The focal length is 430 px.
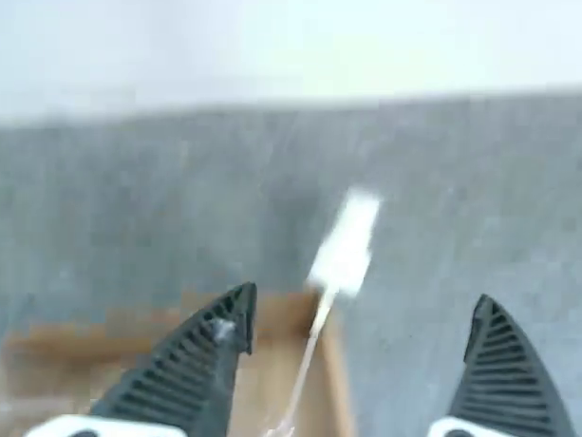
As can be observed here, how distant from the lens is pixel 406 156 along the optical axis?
0.883ft

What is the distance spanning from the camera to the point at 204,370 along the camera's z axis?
0.091 m

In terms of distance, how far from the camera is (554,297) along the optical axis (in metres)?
0.219

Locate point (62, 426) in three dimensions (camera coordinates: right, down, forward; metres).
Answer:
(-0.038, 0.035, 0.073)

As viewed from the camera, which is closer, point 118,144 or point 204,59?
point 204,59

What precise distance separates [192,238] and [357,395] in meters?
0.128

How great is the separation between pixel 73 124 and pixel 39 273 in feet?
0.372

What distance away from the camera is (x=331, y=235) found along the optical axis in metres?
0.250

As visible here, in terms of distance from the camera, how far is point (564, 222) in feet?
0.777

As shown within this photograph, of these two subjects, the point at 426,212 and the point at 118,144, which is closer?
the point at 426,212

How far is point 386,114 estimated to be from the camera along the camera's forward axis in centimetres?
28.6

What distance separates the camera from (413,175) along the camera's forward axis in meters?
0.262

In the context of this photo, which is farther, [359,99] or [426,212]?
[359,99]

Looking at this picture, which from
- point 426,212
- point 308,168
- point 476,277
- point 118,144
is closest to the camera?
point 476,277

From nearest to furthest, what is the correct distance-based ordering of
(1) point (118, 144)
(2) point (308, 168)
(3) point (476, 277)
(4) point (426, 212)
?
(3) point (476, 277) → (4) point (426, 212) → (2) point (308, 168) → (1) point (118, 144)

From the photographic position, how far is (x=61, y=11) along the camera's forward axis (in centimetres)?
24.0

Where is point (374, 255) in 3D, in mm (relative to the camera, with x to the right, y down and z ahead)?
(47, 21, 241)

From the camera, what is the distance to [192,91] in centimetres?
28.5

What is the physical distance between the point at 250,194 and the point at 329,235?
58 mm

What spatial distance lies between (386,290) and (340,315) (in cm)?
2.9

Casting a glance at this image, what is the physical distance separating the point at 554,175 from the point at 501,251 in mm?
62

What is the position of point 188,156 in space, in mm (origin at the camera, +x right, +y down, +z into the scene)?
(-69, -42, 288)

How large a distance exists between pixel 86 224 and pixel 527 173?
0.272 m
